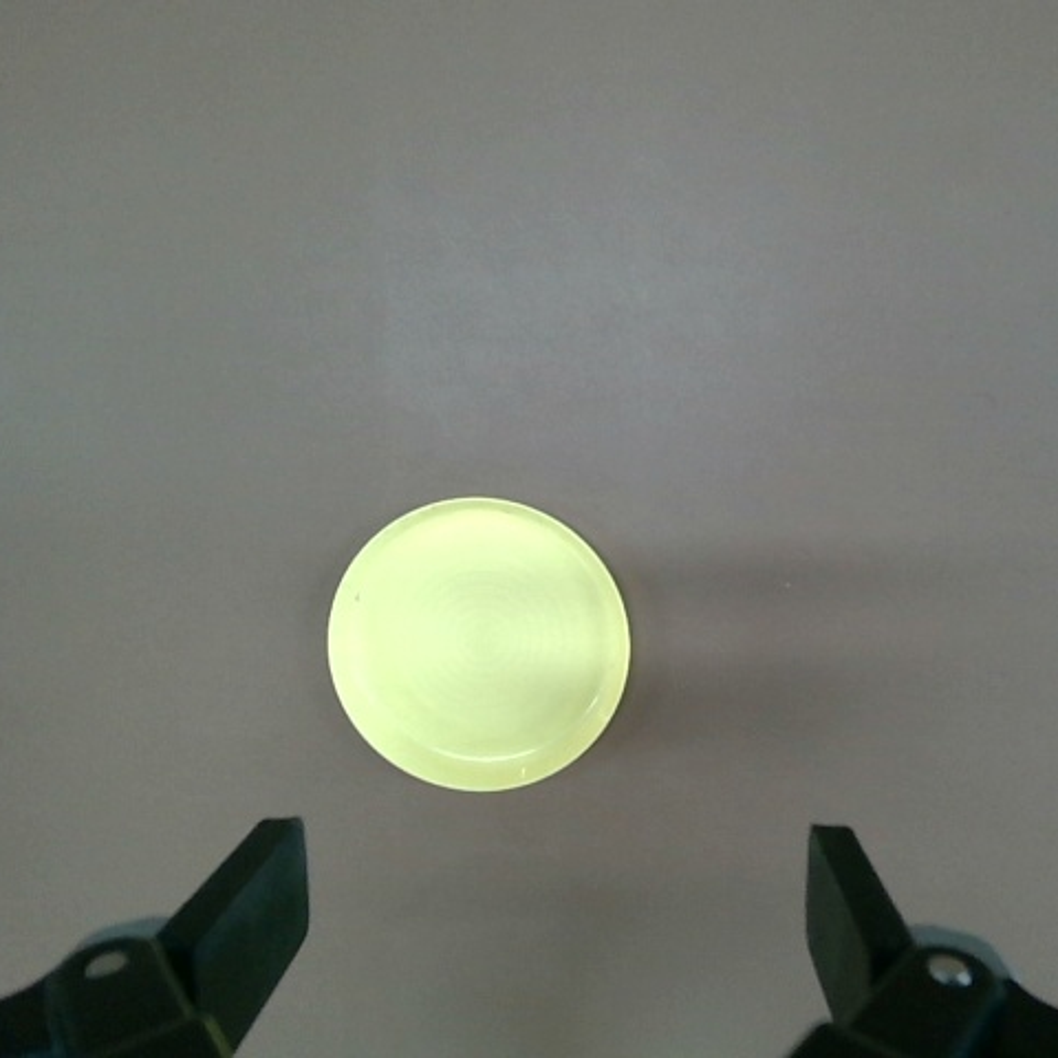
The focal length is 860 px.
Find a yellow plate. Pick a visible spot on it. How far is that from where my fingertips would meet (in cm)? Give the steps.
Where the fingertips would meet: pixel (564, 843), depth ~ 16.4 cm
Yellow plate: pixel (479, 629), depth ~ 53.7 cm
Forward = object depth - fingertip depth = 53.7 - 16.4 = 37.3 cm
Right of the fingertips ~ -7.8 cm
Down from the fingertips ~ 0.1 cm
Straight-line distance = sqrt(forward**2 + right**2 + down**2) = sqrt(37.3**2 + (-7.8)**2 + 0.1**2) = 38.1 cm
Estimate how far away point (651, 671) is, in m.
0.544
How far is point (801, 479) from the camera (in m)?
0.528
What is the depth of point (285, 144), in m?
0.500
